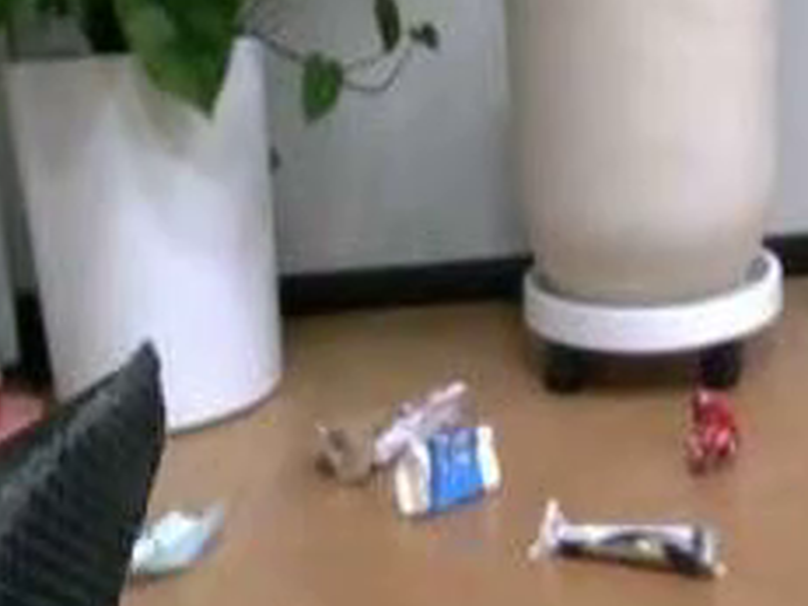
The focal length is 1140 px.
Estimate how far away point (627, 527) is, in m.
1.188
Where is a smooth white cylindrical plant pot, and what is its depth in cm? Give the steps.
Pixel: (645, 12)
Opposite edges: (512, 103), (774, 103)
Span in pixels = 774 − 512 = 262 px
Physical span ≈ 36.5 cm
Depth = focal length × physical span ÷ span in pixels = 1140 × 36.5 ÷ 262 = 158.8 cm
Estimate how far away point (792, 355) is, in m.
1.713
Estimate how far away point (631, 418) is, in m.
1.542
